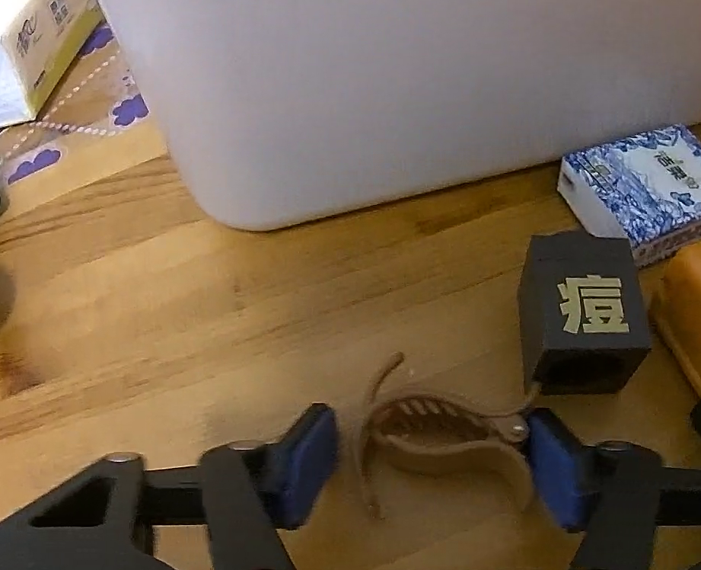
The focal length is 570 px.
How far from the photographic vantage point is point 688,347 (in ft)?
0.52

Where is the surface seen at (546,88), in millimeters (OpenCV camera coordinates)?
(65, -68, 179)

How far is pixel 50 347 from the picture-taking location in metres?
0.21

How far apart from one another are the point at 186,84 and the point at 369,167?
0.07m

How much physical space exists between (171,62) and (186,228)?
98 mm

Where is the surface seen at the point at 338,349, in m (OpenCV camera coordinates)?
(-0.004, 0.022, 0.196)

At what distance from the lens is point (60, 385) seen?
0.20m

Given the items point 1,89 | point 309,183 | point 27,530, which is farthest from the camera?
point 1,89

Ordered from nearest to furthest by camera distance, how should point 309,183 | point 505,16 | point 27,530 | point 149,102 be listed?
point 27,530
point 505,16
point 149,102
point 309,183

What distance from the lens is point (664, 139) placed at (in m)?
0.21

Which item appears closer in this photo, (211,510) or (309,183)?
(211,510)

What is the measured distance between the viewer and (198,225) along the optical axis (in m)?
0.23

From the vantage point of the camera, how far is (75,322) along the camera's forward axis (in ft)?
0.70

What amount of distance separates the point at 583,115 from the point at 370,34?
0.10 metres

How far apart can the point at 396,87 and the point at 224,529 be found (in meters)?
0.13

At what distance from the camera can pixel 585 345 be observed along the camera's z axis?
152 millimetres

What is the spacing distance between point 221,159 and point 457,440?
0.12m

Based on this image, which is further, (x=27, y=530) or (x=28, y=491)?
(x=28, y=491)

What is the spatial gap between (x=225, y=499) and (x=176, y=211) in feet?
0.58

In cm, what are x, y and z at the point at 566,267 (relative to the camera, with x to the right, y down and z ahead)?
(6.6, -0.5, 16.7)

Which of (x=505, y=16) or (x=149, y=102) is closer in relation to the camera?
(x=505, y=16)

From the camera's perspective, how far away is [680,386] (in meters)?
0.17

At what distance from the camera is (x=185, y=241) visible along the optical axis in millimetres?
230
